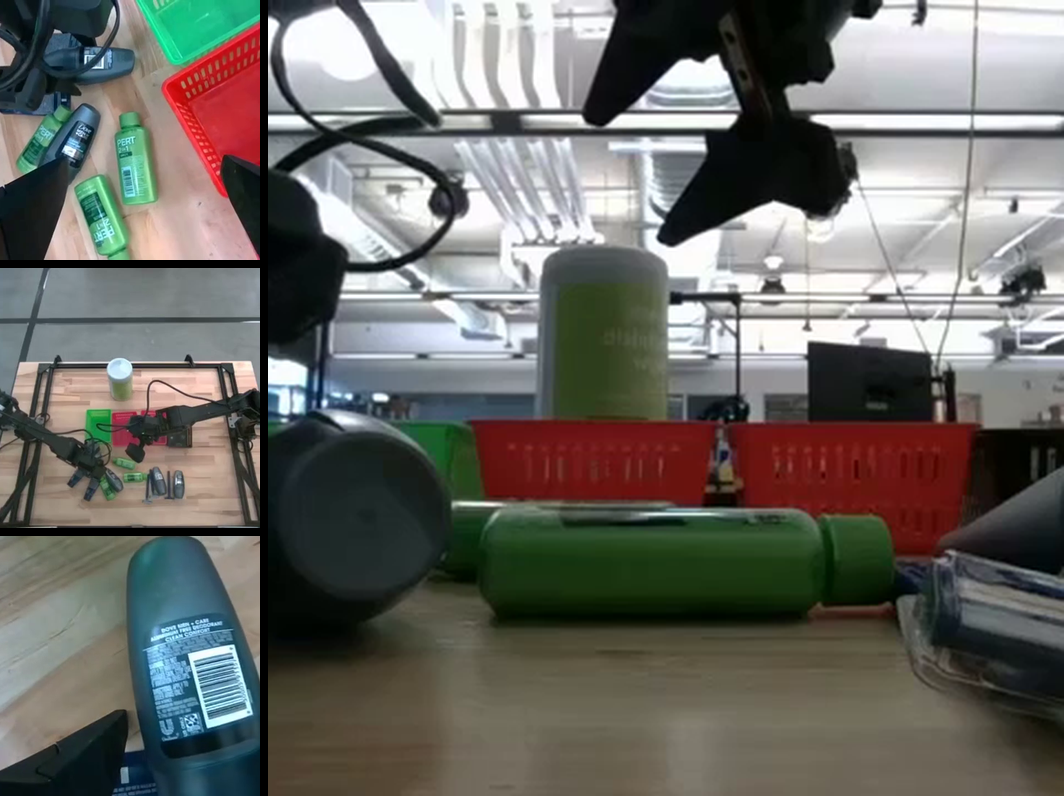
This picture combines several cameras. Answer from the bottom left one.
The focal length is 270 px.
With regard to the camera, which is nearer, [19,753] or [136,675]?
[136,675]

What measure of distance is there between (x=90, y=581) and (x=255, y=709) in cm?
6.9

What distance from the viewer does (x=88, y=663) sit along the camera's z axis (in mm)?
105

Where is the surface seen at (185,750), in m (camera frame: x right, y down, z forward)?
(0.016, 0.024, 0.074)

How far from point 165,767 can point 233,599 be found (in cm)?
6.7

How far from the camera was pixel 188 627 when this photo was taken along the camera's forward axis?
0.077 metres

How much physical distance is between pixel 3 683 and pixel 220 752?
8.0 cm

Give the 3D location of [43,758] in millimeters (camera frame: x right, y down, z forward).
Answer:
(-21, 23, 71)

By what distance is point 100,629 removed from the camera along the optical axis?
0.334ft

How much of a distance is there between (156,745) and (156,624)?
36mm

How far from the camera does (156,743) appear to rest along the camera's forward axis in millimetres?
80

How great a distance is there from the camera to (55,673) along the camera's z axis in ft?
0.346

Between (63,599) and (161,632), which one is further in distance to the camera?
(63,599)

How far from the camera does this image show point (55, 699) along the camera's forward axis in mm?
108

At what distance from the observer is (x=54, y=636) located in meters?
0.102

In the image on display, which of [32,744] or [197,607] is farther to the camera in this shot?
[32,744]

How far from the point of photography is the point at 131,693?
10.8 centimetres

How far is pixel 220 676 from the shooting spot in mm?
74

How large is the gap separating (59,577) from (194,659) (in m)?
0.055

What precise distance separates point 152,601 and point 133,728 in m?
0.055

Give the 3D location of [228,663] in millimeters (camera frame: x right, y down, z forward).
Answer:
(29, -1, 75)
